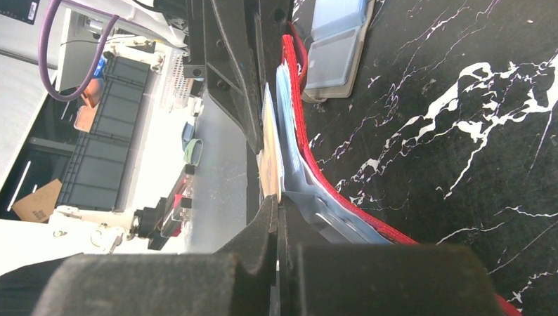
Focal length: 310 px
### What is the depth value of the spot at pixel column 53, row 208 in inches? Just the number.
83.3

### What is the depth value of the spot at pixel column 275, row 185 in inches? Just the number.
5.8

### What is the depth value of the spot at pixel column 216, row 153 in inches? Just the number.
28.6

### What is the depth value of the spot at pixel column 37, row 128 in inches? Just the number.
97.3

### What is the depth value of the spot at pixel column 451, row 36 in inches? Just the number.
8.6

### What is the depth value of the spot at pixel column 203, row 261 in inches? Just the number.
1.3

